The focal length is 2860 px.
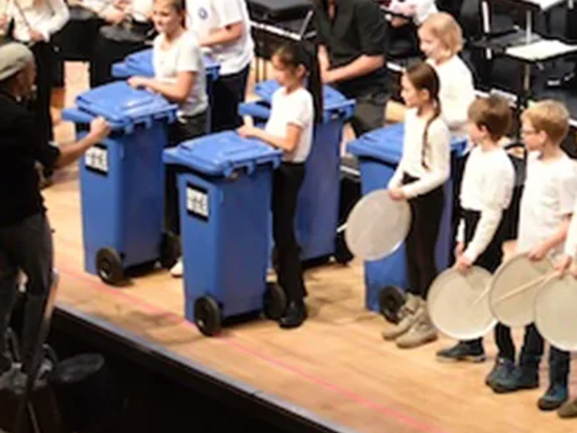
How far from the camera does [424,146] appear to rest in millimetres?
10860

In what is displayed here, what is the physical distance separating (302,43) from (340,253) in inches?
36.3

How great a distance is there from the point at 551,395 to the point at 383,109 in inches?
120

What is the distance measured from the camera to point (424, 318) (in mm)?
11156

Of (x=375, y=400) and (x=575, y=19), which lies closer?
(x=375, y=400)

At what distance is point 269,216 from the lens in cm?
1127

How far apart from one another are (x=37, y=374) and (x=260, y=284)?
114 cm

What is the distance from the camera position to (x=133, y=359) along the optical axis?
10952 mm

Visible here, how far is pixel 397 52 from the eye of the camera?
14.3 meters

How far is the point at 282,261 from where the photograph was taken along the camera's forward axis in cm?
1128

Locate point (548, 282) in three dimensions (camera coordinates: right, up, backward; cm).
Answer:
(92, -23, -1008)

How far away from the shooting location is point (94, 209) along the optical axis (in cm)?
1174

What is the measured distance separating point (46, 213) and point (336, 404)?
1769mm

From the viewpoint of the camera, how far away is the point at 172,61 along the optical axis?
1168cm

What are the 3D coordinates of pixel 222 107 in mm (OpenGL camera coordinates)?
(-282, 467, -12334)

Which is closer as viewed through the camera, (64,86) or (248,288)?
(248,288)

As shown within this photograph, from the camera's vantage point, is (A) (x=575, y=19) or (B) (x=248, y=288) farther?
(A) (x=575, y=19)

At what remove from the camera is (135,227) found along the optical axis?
11.8 meters

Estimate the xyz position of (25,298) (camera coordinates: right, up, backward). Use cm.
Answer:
(-99, -31, -1090)

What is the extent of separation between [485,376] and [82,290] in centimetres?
181

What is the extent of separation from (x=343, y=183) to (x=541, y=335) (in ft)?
6.56
